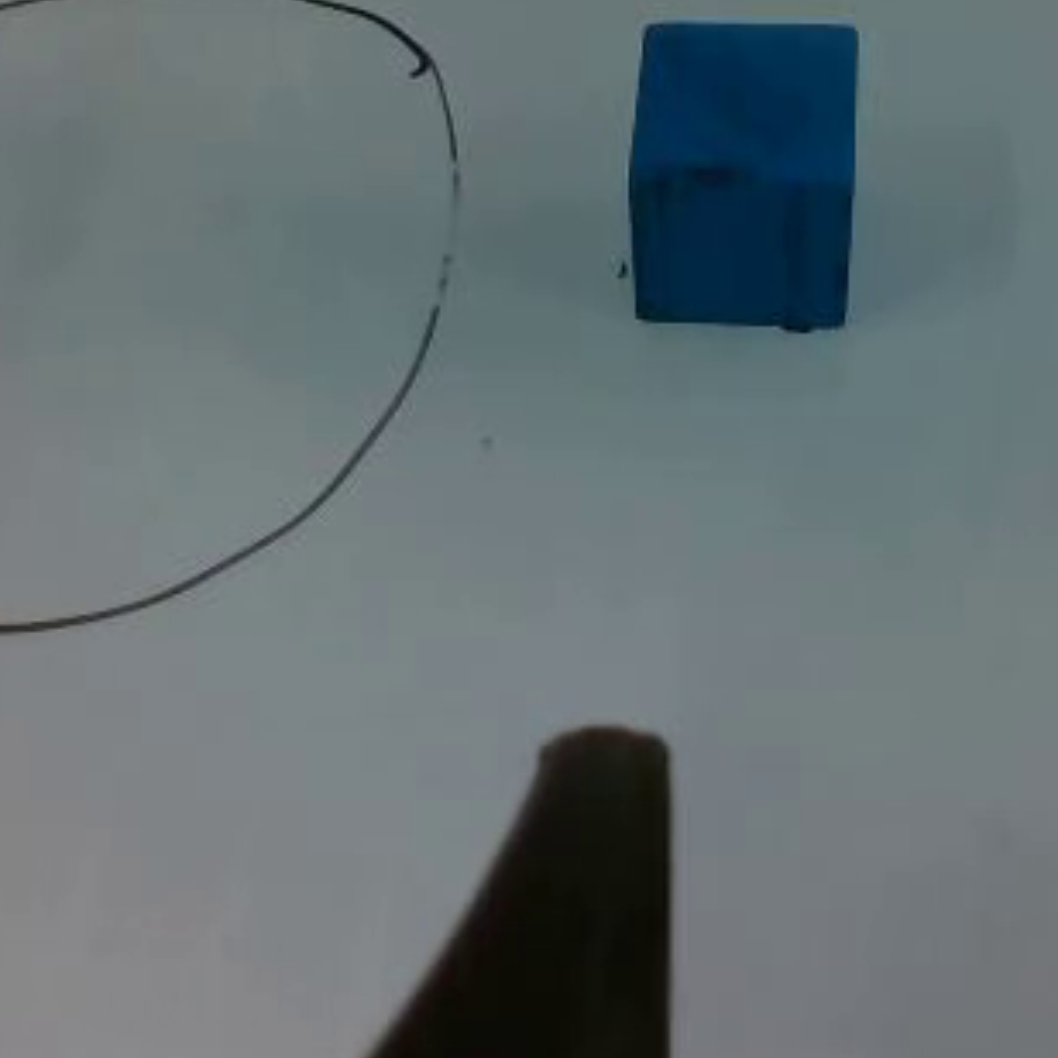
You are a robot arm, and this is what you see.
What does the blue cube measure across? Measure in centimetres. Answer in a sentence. I'd put it at 4.7 centimeters.
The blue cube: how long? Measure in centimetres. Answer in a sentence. It comes to about 6.7 centimeters.
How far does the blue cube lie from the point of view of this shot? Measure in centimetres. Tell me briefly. 43.6 centimeters.
